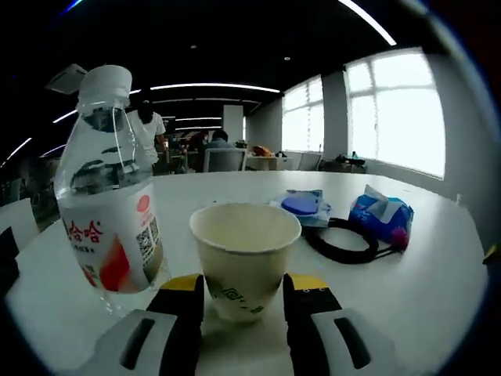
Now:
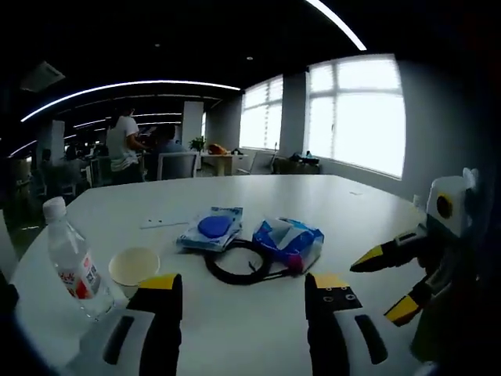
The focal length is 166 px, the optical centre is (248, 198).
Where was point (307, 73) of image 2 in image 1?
[344, 72]
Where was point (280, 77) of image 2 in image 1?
[318, 77]
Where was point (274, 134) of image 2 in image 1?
[317, 136]
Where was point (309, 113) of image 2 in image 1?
[351, 113]
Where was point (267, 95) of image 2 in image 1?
[307, 97]
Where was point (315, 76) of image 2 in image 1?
[353, 75]
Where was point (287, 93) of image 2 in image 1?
[327, 94]
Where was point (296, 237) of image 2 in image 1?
[397, 210]
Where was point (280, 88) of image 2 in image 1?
[320, 89]
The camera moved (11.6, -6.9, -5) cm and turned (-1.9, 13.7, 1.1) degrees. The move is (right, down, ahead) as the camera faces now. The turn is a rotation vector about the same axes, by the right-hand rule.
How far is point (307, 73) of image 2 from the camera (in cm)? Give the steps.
Same point in image 1: (344, 72)
Lens distortion: too large to triangulate
Depth ≈ 265.2 cm
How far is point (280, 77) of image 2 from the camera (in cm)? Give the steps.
Same point in image 1: (318, 77)
Lens distortion: too large to triangulate
Depth ≈ 343.8 cm
